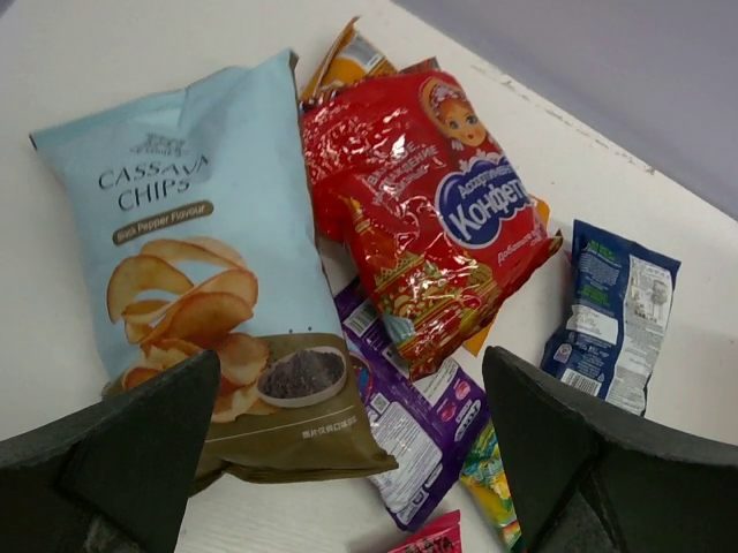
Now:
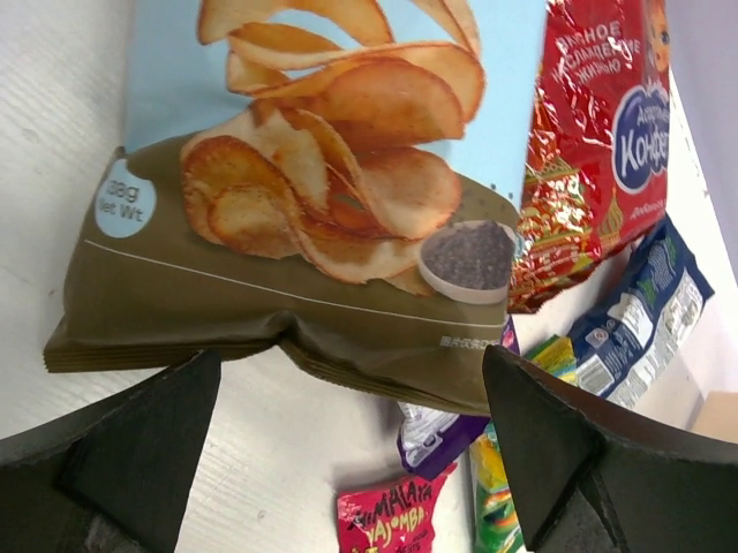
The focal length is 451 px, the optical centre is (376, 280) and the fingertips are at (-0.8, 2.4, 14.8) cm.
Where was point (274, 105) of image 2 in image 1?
[150, 343]
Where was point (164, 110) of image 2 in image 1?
[110, 362]
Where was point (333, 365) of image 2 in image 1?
[263, 471]
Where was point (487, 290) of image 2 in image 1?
[318, 393]
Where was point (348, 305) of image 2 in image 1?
[234, 435]
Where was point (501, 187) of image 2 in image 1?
[298, 328]
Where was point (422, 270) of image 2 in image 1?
[265, 398]
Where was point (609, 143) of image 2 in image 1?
[440, 225]
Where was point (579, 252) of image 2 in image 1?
[462, 308]
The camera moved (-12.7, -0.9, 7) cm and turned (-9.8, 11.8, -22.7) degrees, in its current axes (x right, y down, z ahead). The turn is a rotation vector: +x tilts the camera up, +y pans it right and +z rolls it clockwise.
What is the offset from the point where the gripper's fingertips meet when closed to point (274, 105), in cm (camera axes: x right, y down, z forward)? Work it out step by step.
In image 1: (150, 343)
Lens distortion: small
Corrected for the turn = (150, 343) rotated by (9.8, -11.8, 22.7) degrees = (26, 145)
Disparity in x = 26 - 274 = -248 px
Pixels from centre = 26 - 376 = -350 px
Depth = (focal length * move right - pixels from centre * move ahead) / disparity = (451 * (-12.7) - (-350) * 7) / (-248) = (-5727.7 - (-2450)) / (-248) = -3277.7 / (-248) = 13.2 cm
Right of the camera = (x - centre x) * depth / focal length = (274 - 376) * 13.2 / 451 = -3.0 cm
Down from the camera = (y - centre y) * depth / focal length = (105 - 280) * 13.2 / 451 = -5.1 cm
Offset = (right, down, depth) - fingertips = (-3.0, -5.1, 13.2) - (-0.8, 2.4, 14.8) = (-2.2, -7.5, -1.6) cm
If I closed now, would that point be between the fingertips? no
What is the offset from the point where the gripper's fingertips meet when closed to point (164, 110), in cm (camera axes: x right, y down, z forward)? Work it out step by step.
In image 1: (110, 362)
Lens distortion: small
Corrected for the turn = (110, 362) rotated by (9.8, -11.8, 22.7) degrees = (-32, 145)
Disparity in x = -32 - 164 = -196 px
Pixels from centre = -32 - 376 = -408 px
Depth = (focal length * move right - pixels from centre * move ahead) / disparity = (451 * (-12.7) - (-408) * 7) / (-196) = (-5727.7 - (-2856)) / (-196) = -2871.7 / (-196) = 14.7 cm
Right of the camera: about -7.0 cm
Down from the camera: about -5.6 cm
Offset = (right, down, depth) - fingertips = (-7.0, -5.6, 14.7) - (-0.8, 2.4, 14.8) = (-6.2, -8.0, -0.1) cm
If I closed now, would that point be between the fingertips? no
